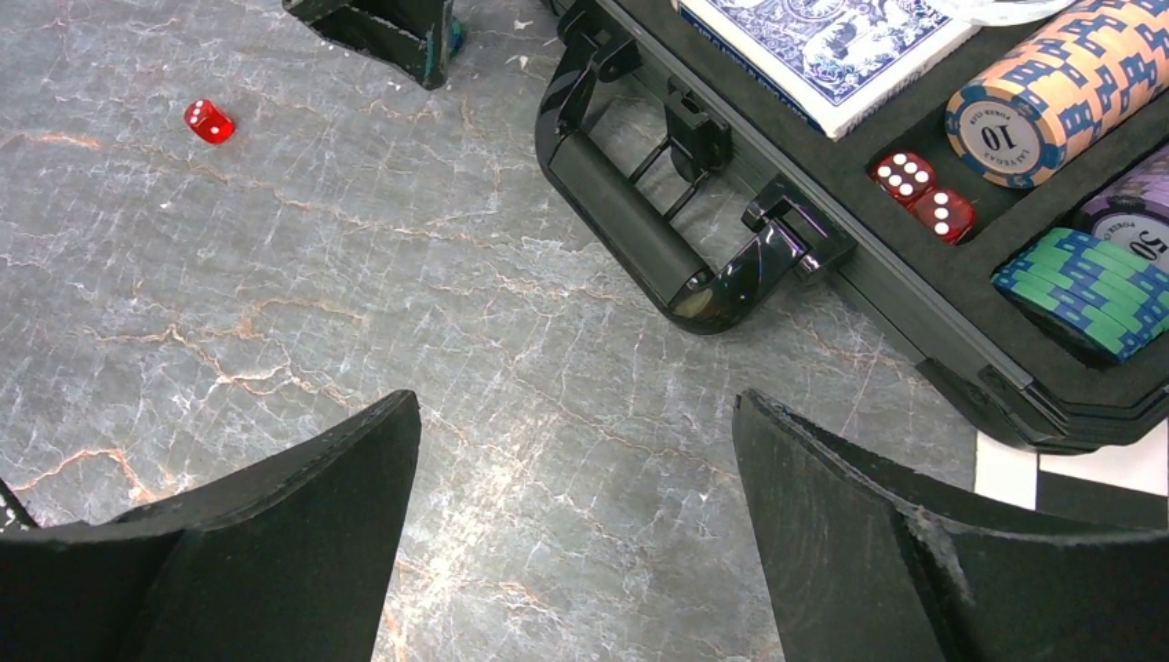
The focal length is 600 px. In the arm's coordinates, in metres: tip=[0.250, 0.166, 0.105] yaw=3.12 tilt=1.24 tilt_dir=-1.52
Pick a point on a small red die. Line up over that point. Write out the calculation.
Small red die: pixel (208, 123)
Spot straight below the gripper: (629, 454)
Error right in the picture ≈ -0.230 m
Error up in the picture ≈ 0.188 m
Picture right, in the arm's axes = (cos(yaw), sin(yaw)) = (cos(3.12), sin(3.12)) = (-1.000, 0.022)
Picture up, in the arm's axes = (-sin(yaw), cos(yaw)) = (-0.022, -1.000)
Move = error right × picture right + error up × picture up = -0.230 × (-1.000, 0.022) + 0.188 × (-0.022, -1.000) = (0.226, -0.193) m
Goal = tip + move = (0.250, 0.166) + (0.226, -0.193) = (0.476, -0.027) m
Length of the move = √(0.226² + (-0.193)²) = 0.297 m
Already lined up (within 0.02 m)? 0.297 ≥ 0.02, so no
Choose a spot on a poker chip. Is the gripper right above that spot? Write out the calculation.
Poker chip: pixel (1081, 75)
Spot straight below the gripper: (629, 454)
Error right in the picture ≈ 0.146 m
Error up in the picture ≈ 0.093 m
Picture right, in the arm's axes = (cos(yaw), sin(yaw)) = (cos(3.12), sin(3.12)) = (-1.000, 0.022)
Picture up, in the arm's axes = (-sin(yaw), cos(yaw)) = (-0.022, -1.000)
Move = error right × picture right + error up × picture up = 0.146 × (-1.000, 0.022) + 0.093 × (-0.022, -1.000) = (-0.148, -0.090) m
Goal = tip + move = (0.250, 0.166) + (-0.148, -0.090) = (0.102, 0.076) m
Length of the move = √((-0.148)² + (-0.090)²) = 0.173 m
Lined up (within 0.02 m)? 0.173 ≥ 0.02, so no
